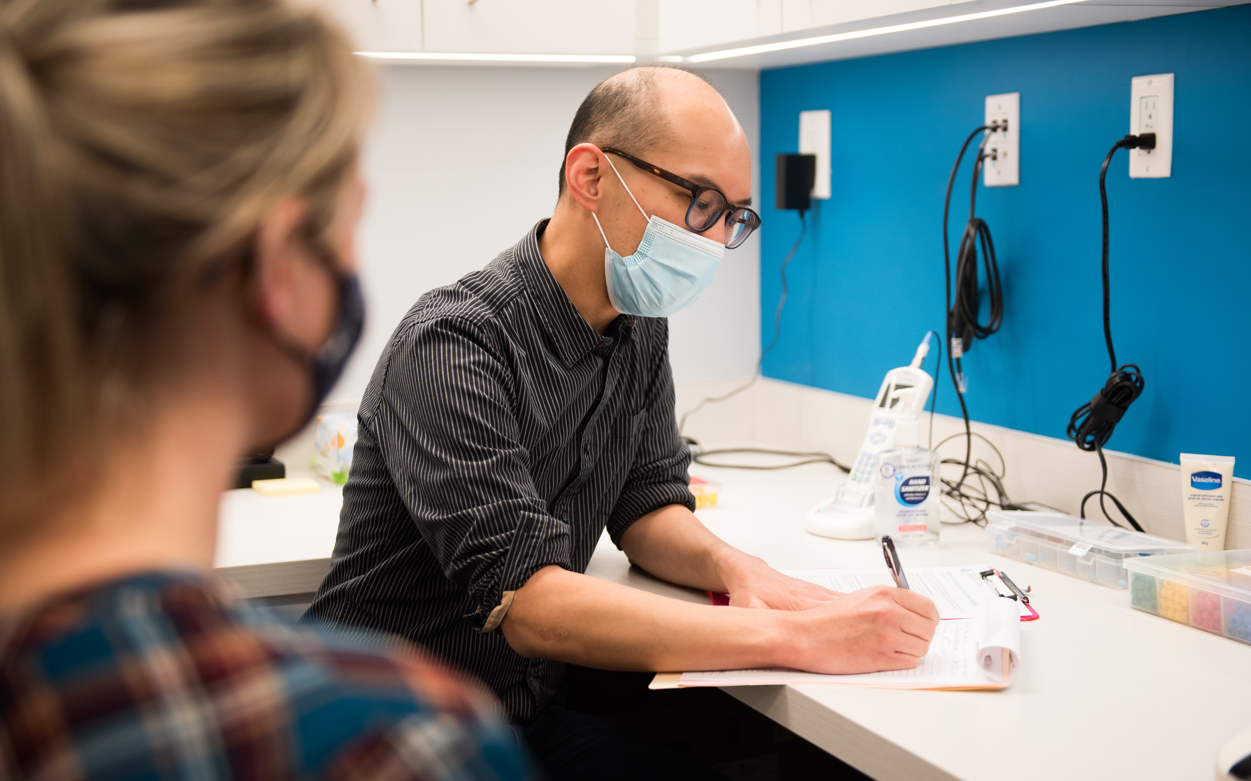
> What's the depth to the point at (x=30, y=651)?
About 0.96 m.
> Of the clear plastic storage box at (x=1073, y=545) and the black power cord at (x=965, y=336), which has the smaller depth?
The clear plastic storage box.
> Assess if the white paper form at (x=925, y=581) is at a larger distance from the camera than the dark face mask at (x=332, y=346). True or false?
True.
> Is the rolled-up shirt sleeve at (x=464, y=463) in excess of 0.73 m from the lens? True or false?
True.
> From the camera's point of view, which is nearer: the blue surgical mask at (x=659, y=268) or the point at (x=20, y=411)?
The point at (x=20, y=411).
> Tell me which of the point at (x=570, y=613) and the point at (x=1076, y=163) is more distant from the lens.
The point at (x=1076, y=163).
